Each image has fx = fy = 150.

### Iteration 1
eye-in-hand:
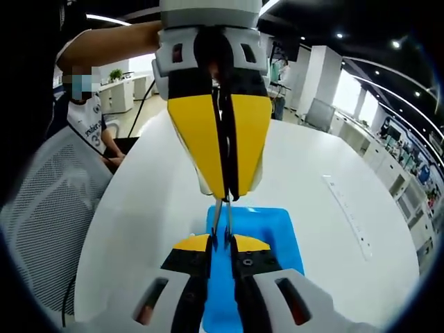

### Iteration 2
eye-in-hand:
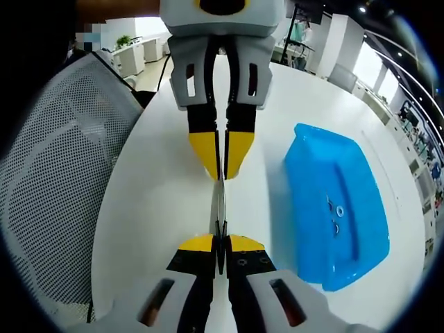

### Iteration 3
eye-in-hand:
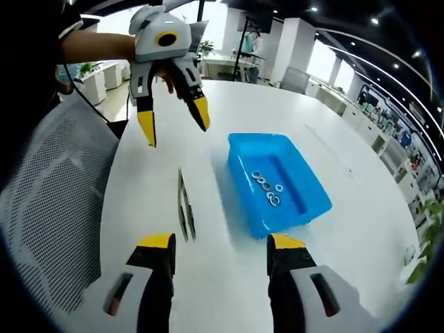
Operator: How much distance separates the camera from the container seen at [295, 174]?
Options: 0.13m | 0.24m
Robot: 0.24m
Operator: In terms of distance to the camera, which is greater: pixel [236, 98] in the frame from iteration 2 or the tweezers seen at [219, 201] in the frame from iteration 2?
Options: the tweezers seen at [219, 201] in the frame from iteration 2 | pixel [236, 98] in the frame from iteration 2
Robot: the tweezers seen at [219, 201] in the frame from iteration 2
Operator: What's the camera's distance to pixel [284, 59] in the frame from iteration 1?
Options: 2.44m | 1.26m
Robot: 1.26m
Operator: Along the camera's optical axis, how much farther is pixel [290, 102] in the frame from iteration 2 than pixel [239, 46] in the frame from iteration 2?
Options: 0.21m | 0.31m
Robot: 0.21m
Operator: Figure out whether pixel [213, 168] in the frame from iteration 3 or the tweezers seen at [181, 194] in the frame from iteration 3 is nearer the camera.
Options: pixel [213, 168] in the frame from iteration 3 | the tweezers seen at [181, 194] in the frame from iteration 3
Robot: the tweezers seen at [181, 194] in the frame from iteration 3
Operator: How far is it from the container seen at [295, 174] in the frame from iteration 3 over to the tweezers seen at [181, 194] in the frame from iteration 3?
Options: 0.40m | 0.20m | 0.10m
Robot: 0.20m
